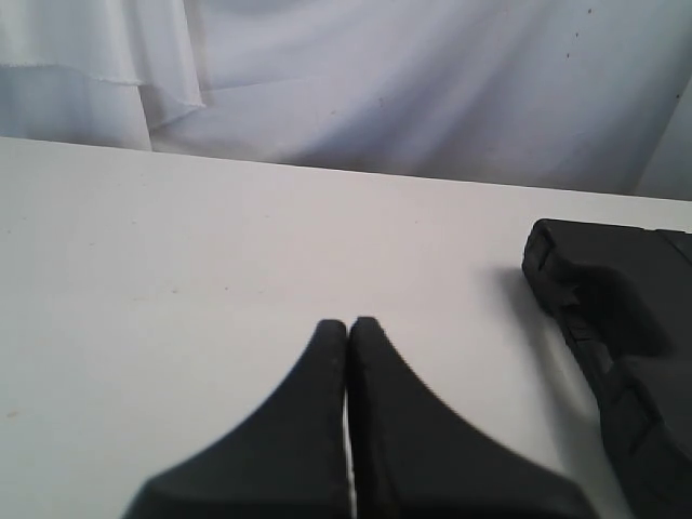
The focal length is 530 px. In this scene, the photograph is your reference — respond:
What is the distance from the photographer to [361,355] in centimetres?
9.7

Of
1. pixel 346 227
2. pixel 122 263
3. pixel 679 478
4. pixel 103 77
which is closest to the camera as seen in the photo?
pixel 679 478

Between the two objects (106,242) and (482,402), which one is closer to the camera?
(482,402)

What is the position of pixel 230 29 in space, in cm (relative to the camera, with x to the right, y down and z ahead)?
(-16.8, -30.5, 79.4)

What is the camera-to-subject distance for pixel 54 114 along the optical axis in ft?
2.68

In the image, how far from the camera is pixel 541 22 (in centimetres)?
79.0

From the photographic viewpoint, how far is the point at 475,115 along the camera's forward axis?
858 millimetres

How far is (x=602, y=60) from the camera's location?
2.676 ft

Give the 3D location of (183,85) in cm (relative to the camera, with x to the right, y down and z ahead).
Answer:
(-24.3, -22.5, 80.7)

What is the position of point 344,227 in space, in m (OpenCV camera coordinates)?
(0.000, -0.008, 0.562)

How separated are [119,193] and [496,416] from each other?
0.46 m

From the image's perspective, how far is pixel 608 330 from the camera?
0.40 metres

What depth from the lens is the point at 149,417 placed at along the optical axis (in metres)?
0.34

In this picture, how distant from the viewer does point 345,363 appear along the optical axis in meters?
0.10

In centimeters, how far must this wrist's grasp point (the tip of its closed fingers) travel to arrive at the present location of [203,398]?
26.0

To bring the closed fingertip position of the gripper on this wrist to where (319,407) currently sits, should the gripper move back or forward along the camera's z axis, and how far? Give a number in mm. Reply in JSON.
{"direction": "back", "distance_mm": 41}

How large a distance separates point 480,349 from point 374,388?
1.135 feet

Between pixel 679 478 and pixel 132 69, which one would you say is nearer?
pixel 679 478

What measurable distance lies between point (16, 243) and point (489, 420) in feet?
1.43

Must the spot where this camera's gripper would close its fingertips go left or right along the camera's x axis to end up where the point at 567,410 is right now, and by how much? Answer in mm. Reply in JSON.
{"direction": "right", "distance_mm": 149}

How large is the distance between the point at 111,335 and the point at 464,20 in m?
0.64

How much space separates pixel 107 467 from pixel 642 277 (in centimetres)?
38.8

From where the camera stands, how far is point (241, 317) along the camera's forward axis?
42.4cm

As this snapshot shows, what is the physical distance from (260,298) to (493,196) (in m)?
0.34

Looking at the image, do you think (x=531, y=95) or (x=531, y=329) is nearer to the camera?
(x=531, y=329)

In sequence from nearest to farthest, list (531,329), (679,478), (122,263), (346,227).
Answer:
(679,478) → (531,329) → (122,263) → (346,227)

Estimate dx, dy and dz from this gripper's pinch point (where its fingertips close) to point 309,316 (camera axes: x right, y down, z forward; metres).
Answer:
(-0.030, 0.034, 0.311)
